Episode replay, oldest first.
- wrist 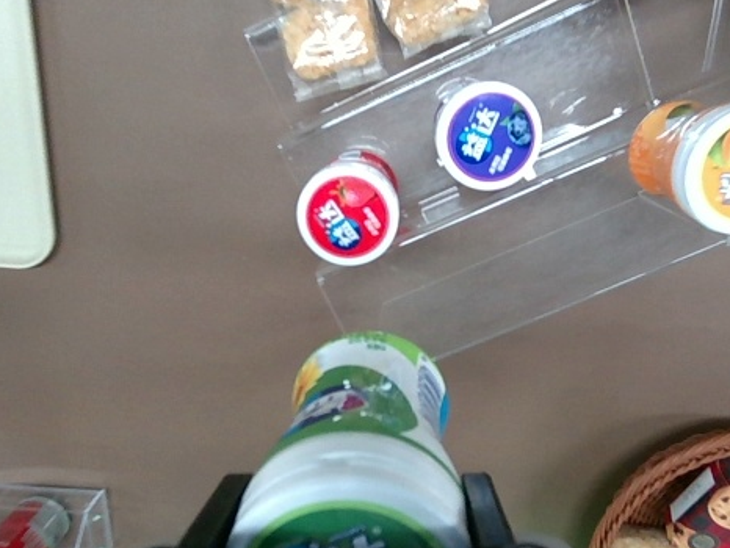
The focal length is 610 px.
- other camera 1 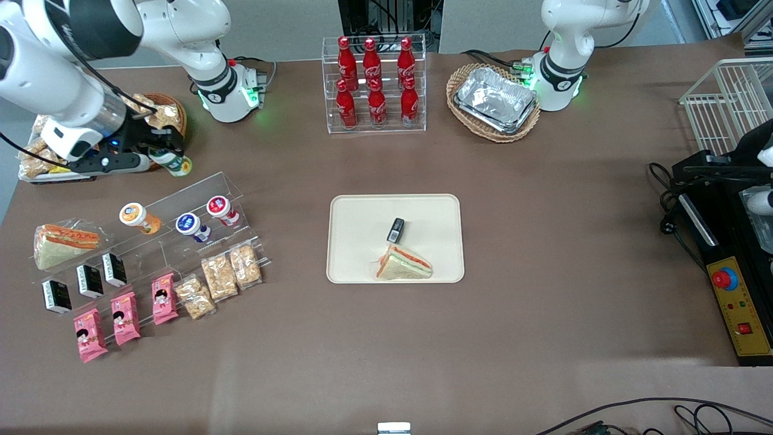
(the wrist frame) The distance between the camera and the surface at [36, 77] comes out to four hundred eighty-six millimetres.
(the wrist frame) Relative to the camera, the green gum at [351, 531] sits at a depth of one hundred nineteen millimetres.
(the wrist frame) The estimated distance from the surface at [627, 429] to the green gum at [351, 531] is four hundred ninety-three millimetres.
